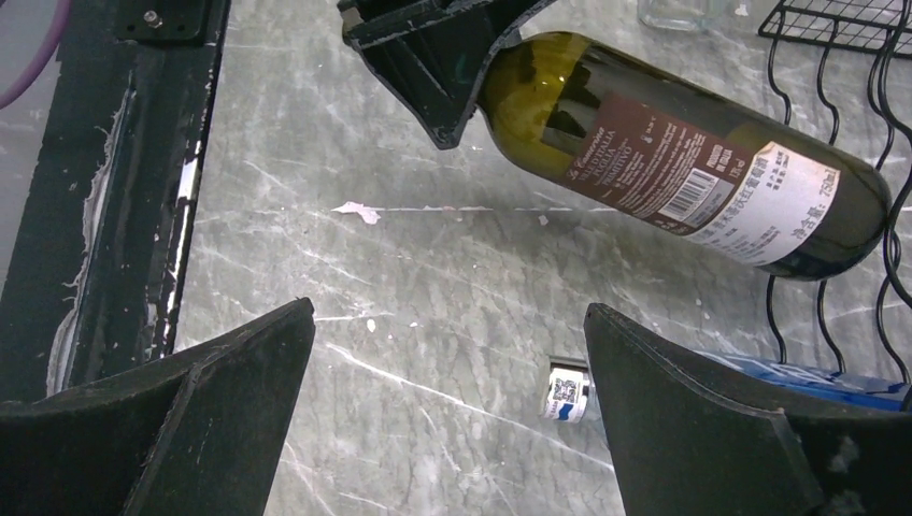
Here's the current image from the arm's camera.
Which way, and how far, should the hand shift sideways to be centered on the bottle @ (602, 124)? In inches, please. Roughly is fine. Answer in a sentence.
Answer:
That's 3 in right.
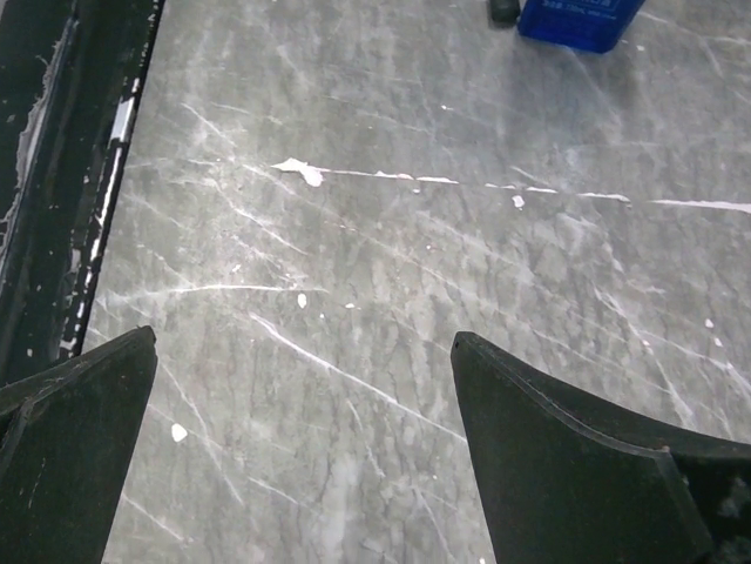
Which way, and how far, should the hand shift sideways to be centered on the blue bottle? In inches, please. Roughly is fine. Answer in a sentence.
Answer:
That's 6 in right.
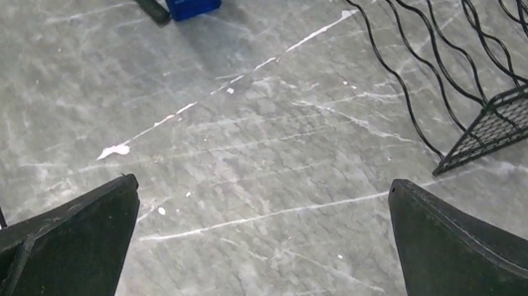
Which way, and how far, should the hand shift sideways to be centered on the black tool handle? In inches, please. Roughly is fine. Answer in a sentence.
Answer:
That's 6 in left.
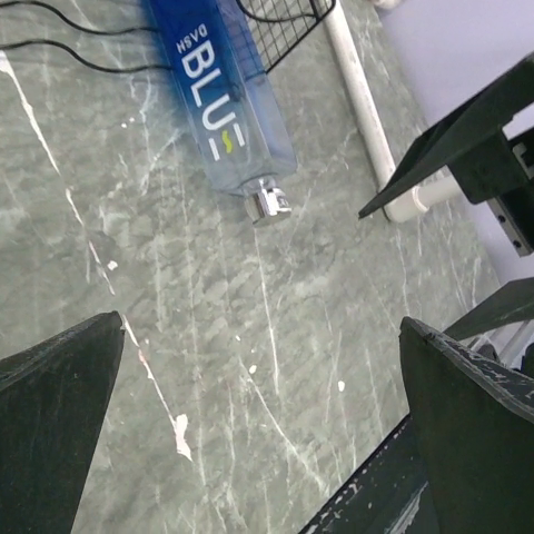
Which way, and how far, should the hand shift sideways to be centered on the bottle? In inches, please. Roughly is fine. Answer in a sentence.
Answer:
That's 1 in left.
